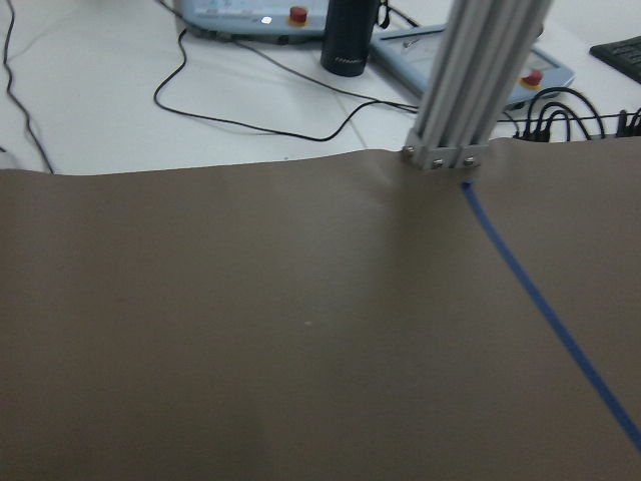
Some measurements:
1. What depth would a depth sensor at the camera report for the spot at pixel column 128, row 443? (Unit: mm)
234
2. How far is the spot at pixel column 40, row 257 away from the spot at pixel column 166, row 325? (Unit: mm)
94
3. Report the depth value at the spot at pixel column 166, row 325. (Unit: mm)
277
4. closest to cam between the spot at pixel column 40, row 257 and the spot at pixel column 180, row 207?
spot at pixel column 40, row 257
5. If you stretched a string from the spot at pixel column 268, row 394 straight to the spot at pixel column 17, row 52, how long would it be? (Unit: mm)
564
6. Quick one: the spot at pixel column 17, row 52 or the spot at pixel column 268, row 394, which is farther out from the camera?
spot at pixel column 17, row 52
